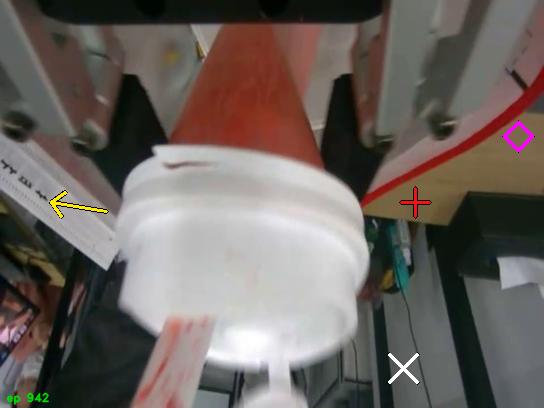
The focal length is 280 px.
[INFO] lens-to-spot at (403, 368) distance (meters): 1.001
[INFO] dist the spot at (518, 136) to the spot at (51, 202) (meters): 0.712
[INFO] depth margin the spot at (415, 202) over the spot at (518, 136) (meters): 0.147
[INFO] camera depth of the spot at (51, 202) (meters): 0.263
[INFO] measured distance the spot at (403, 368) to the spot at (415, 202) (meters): 0.608
